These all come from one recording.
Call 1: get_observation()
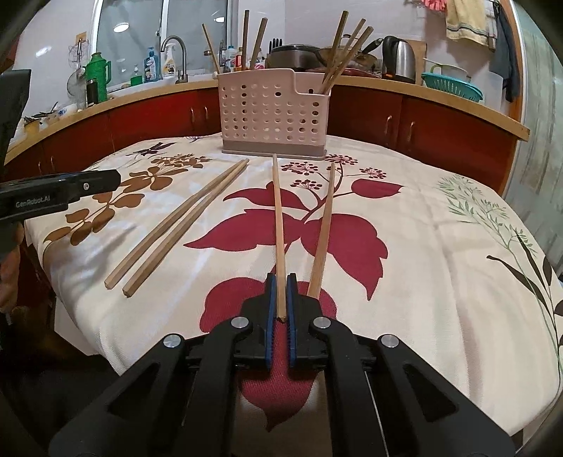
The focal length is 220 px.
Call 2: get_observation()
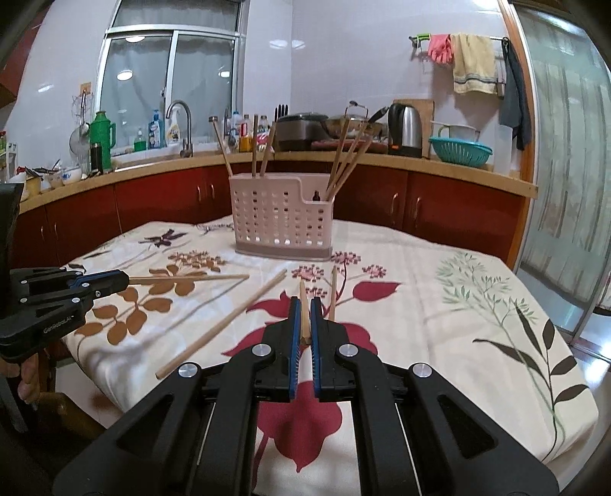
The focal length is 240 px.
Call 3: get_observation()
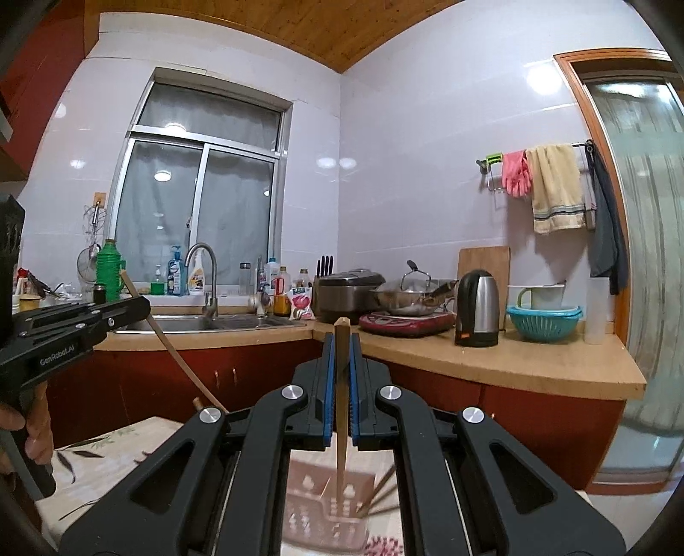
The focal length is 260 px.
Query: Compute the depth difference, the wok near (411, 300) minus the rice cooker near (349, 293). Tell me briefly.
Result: Just about -19.3 centimeters.
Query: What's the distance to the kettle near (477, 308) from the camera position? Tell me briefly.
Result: About 70.0 centimeters.
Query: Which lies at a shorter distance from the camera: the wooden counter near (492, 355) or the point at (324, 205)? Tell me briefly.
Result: The wooden counter near (492, 355), by the look of it.
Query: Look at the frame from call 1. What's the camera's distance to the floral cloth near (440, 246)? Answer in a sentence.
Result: It's about 16.0 centimeters away.
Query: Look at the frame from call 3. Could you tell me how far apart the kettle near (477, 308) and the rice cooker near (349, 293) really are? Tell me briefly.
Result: About 58.2 centimeters.
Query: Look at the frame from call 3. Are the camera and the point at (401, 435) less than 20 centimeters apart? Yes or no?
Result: yes
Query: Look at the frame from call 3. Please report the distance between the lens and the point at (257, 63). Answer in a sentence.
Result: I'd estimate 145.5 centimeters.
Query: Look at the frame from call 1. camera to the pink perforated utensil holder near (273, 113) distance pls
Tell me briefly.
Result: Around 30.1 centimeters.
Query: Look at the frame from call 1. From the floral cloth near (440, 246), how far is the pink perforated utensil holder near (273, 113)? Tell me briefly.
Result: roughly 28.6 centimeters
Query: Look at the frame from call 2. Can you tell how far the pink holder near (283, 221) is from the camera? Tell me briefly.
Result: Approximately 39.7 centimeters.
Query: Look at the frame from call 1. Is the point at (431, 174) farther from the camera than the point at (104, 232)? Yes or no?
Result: yes
